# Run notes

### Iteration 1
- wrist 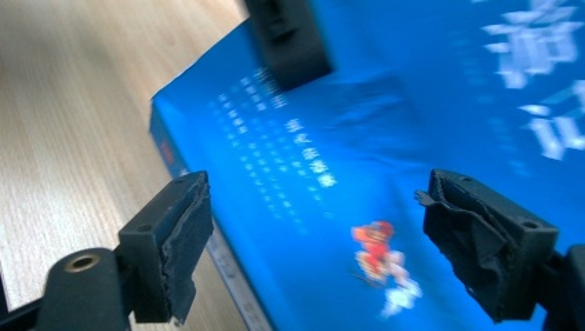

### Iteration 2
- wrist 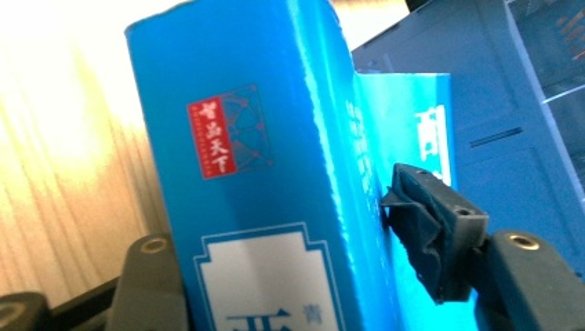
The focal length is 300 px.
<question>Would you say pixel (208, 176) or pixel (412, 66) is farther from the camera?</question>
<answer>pixel (412, 66)</answer>
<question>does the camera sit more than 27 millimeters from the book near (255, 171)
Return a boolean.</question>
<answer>True</answer>
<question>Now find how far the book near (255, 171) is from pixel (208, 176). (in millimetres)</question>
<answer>Approximately 8 millimeters.</answer>
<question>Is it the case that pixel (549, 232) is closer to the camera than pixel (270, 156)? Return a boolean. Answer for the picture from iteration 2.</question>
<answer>False</answer>
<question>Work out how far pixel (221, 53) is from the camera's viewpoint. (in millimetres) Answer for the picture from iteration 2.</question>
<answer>Depth: 43 millimeters.</answer>
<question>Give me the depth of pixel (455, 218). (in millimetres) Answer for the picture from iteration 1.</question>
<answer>Roughly 75 millimeters from the viewpoint.</answer>
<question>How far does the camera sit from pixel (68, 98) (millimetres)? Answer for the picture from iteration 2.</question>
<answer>Maybe 80 millimeters.</answer>
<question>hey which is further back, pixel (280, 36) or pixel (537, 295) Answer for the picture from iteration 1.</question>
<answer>Pixel (280, 36) is further away.</answer>
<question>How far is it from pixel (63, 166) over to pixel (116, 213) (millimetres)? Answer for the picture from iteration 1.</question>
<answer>Just about 41 millimeters.</answer>
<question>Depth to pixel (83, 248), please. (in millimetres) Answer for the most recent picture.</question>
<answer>Depth: 73 millimeters.</answer>
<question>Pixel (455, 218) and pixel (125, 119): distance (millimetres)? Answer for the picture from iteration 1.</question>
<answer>Around 188 millimeters.</answer>
